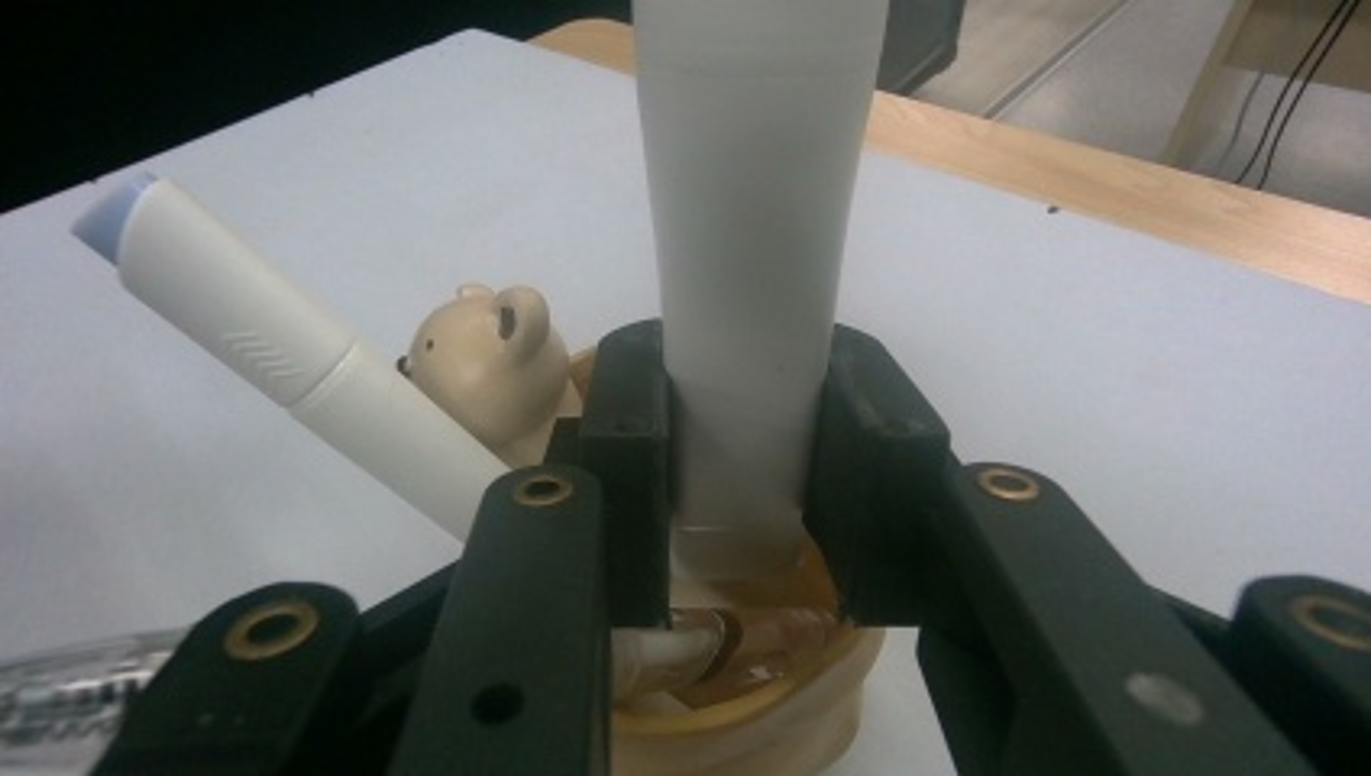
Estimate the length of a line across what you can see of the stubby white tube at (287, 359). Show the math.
Actual size ~ 1.2 cm
Endpoints: (263, 390), (325, 311)
Apparent size = sqrt((325 - 263)**2 + (390 - 311)**2) = 100 px
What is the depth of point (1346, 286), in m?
0.279
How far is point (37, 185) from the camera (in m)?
0.447
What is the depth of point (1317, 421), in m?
0.210
